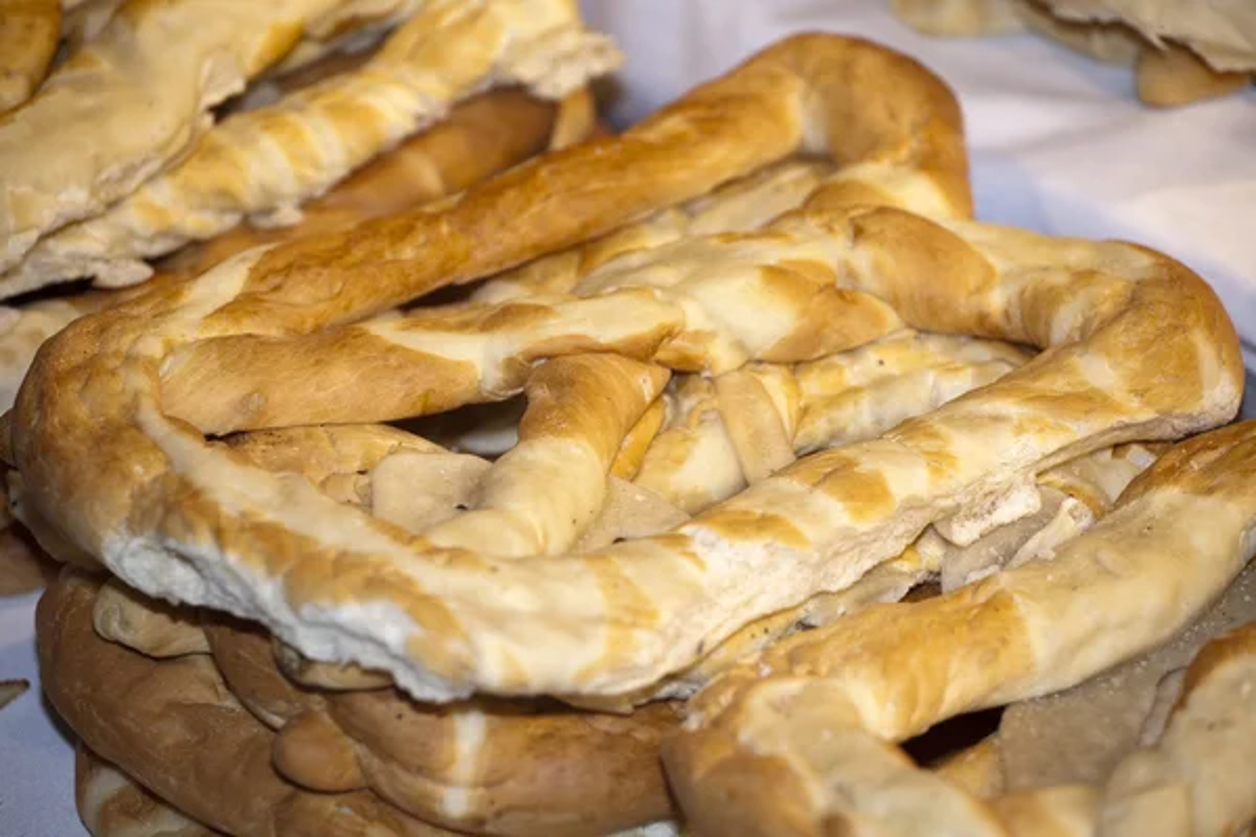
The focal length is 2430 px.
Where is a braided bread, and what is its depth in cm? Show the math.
Position in the image: (608, 314)
Endpoints: (38, 499), (1202, 289)
Span in pixels = √((1202 − 38)² + (499 − 289)²) = 1183 px
Real span ≈ 27.0 cm
Distance = focal length × real span ÷ span in pixels = 2430 × 27.0 ÷ 1183 = 55.5 cm
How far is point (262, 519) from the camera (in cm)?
49.1
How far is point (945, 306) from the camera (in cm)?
59.3
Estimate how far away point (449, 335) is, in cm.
56.4
